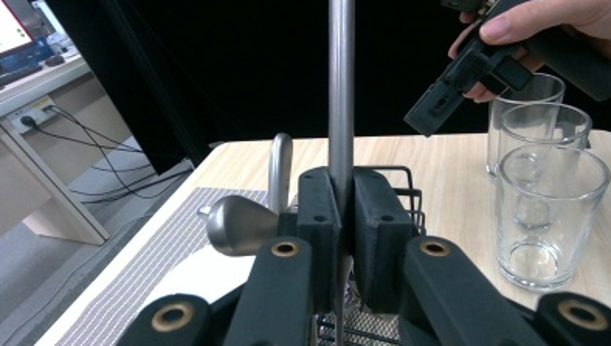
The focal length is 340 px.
[request] Between pixel <462, 214> and pixel <115, 5>, which is at greater depth?
Options: pixel <462, 214> | pixel <115, 5>
[reply] pixel <115, 5>
[request] Give me the range from the camera to pixel <135, 48>.
Options: 0.61 metres | 1.31 metres
[reply] 1.31 metres
[request] Pixel <497, 83> vs pixel <132, 208>: is the first one farther from the camera?
Options: Yes | No
[reply] No
[request] quick q: pixel <44, 162> farther from cam than pixel <50, 224>?
Options: No | Yes
[reply] No
[request] dist pixel <50, 224> to pixel <132, 208>?
Options: 0.24 metres | 0.38 metres | 0.91 metres | 0.59 metres
[reply] 0.38 metres
